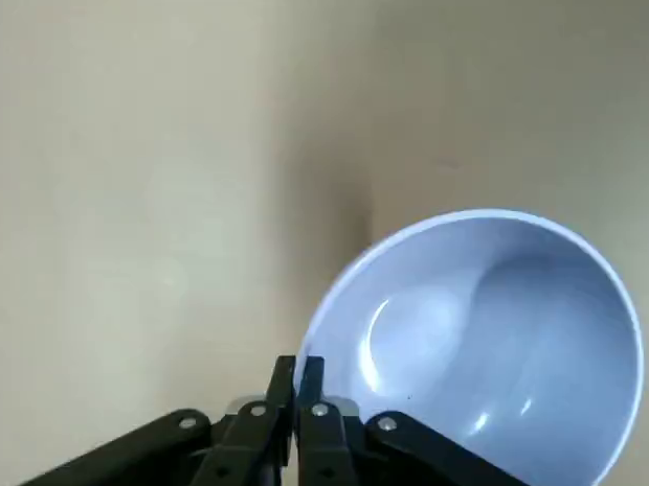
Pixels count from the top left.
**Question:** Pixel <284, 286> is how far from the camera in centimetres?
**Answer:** It's roughly 26.7 cm from the lens.

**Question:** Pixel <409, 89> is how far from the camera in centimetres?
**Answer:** It's roughly 23.4 cm from the lens.

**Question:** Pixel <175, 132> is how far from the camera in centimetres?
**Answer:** It's roughly 24.3 cm from the lens.

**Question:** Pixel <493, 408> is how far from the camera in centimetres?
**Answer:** It's roughly 19.0 cm from the lens.

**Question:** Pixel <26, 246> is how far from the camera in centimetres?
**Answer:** It's roughly 26.1 cm from the lens.

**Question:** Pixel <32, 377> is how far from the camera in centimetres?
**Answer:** It's roughly 28.7 cm from the lens.

